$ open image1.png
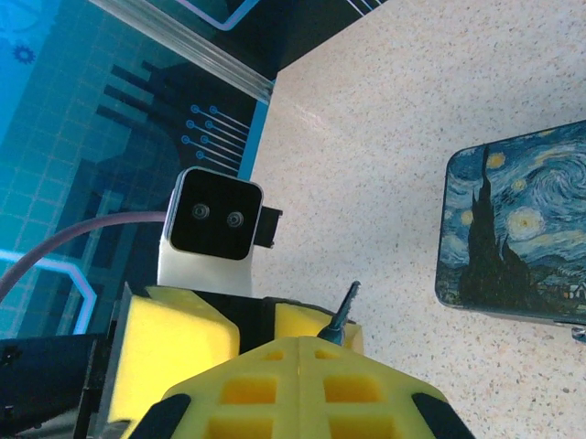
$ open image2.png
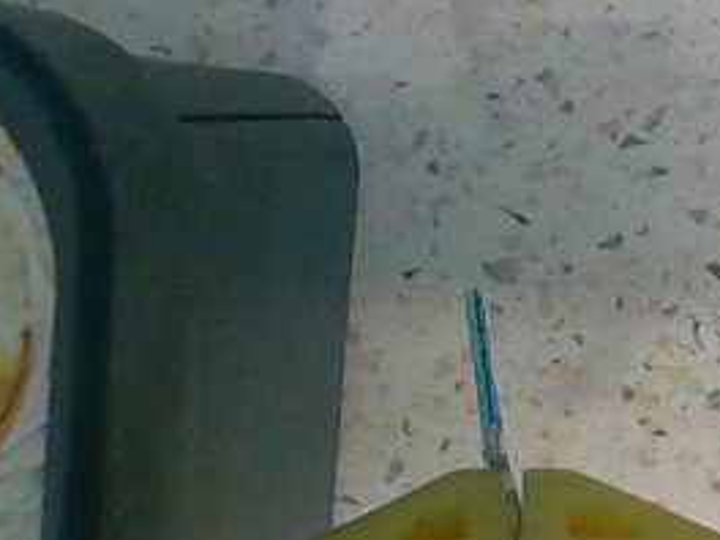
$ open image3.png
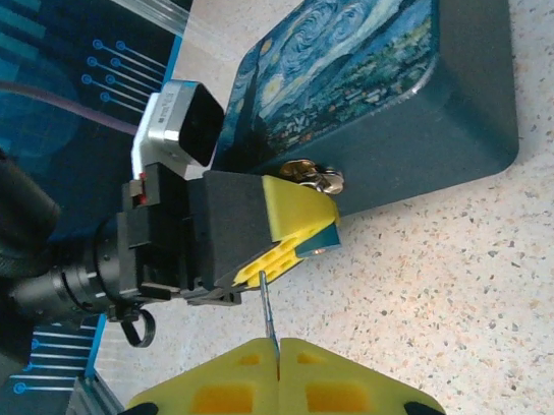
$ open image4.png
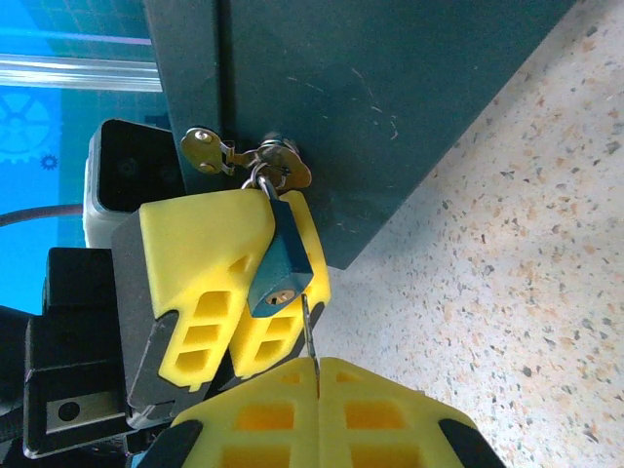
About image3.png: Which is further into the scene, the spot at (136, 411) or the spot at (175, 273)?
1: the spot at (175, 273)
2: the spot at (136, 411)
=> 1
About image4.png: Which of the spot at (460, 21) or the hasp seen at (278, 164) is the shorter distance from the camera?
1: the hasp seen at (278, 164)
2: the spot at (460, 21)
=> 2
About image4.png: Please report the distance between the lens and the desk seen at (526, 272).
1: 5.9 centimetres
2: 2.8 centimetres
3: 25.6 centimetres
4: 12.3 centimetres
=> 4
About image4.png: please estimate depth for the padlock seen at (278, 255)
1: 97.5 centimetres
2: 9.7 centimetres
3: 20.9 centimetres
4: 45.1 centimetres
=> 2
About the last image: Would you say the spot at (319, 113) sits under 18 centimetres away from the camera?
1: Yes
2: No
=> 1
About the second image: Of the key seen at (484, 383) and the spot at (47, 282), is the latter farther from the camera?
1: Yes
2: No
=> 2
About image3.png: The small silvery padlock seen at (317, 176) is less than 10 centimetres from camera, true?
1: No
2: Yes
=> 1
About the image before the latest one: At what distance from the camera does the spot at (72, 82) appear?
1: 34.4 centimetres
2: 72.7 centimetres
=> 2
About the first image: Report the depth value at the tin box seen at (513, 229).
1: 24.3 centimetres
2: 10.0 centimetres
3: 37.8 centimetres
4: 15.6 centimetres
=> 1
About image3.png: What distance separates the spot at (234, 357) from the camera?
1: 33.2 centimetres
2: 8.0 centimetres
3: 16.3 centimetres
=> 2
